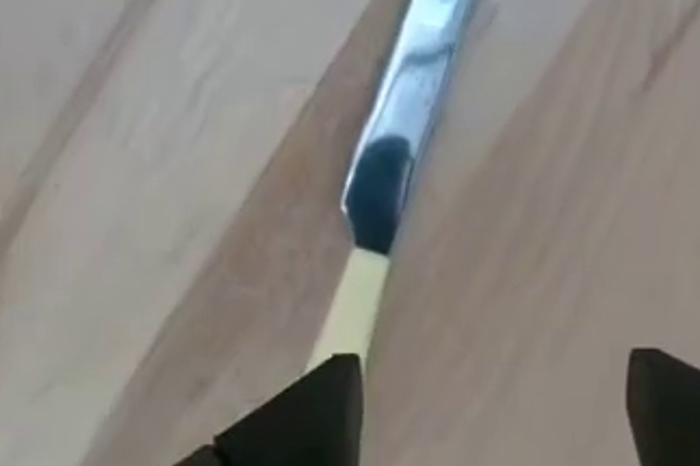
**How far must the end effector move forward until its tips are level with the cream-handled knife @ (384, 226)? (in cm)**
7.5 centimetres.

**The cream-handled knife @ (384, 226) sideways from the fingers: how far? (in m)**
Left 0.020 metres.

